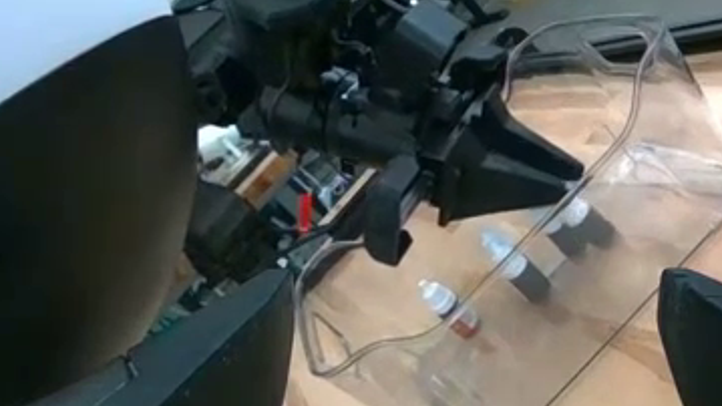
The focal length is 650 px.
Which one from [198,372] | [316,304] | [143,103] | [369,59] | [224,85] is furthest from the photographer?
[316,304]

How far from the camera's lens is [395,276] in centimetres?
62.2

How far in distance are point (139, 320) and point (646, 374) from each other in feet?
0.825

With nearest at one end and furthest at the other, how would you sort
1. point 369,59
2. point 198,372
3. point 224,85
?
point 198,372 < point 369,59 < point 224,85

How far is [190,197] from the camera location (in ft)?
0.509

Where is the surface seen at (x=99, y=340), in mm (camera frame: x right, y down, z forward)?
(-51, 27, 136)

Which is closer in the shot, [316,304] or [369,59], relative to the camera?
[369,59]

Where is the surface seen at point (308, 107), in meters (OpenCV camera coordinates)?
(-0.032, -0.060, 0.415)

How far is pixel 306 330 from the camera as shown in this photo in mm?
697

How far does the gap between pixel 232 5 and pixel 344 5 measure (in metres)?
0.063

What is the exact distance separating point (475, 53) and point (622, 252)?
15.5cm

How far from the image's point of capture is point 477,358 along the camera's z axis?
1.392ft

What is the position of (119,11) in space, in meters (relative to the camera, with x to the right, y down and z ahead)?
(-0.045, -0.036, 0.127)

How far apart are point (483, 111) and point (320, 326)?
0.353 meters

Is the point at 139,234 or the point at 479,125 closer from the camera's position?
the point at 139,234

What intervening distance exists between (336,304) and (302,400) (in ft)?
0.411

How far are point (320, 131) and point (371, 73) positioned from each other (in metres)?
0.052

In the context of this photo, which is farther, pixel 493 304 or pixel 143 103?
pixel 493 304

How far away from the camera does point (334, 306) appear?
688 millimetres

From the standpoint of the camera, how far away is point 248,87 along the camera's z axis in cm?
43.2

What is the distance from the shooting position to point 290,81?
39.6 centimetres

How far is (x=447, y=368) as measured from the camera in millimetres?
444

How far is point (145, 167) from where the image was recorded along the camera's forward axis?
134mm
